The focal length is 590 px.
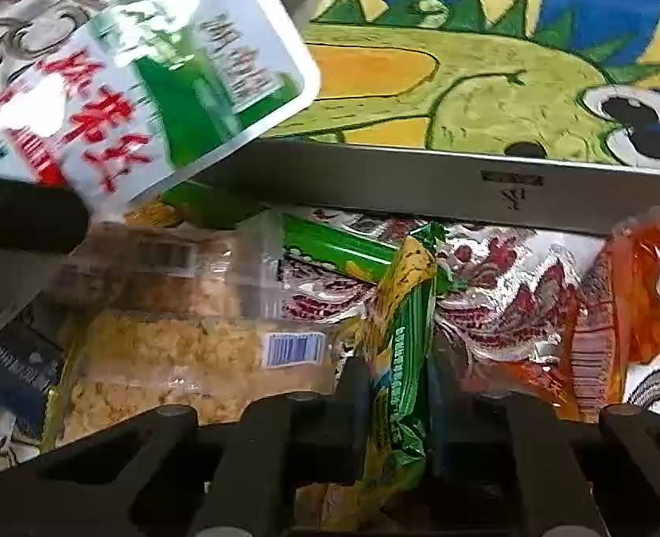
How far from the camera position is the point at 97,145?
15.6cm

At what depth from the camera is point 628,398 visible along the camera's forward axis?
7.59 inches

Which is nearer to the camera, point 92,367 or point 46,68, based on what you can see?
point 46,68

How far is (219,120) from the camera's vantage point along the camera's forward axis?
0.546 feet

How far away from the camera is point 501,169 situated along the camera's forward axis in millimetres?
216

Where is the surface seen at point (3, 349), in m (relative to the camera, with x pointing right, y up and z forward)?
(-0.141, -0.036, 0.227)

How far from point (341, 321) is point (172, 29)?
13.1 cm

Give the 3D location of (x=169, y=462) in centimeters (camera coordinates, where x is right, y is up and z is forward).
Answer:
(-2.3, -2.7, 7.8)

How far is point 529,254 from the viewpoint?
23.6 centimetres

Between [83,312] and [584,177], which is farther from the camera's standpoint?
[83,312]

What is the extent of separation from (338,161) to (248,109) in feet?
0.27

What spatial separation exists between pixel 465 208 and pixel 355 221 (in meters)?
0.05

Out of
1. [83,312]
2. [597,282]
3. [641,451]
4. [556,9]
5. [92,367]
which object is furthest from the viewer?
[556,9]

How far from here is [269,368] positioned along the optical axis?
0.691ft

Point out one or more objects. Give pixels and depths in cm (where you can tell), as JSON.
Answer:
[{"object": "green bar", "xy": [335, 244], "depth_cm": 25.5}, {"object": "orange packet", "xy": [623, 316], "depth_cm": 17.6}, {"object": "tray", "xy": [630, 204]}, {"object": "cracker pack", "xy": [184, 363], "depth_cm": 21.4}]

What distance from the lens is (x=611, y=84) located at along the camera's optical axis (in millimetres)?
307

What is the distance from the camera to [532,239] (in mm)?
237

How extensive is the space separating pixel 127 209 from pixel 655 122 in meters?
0.26
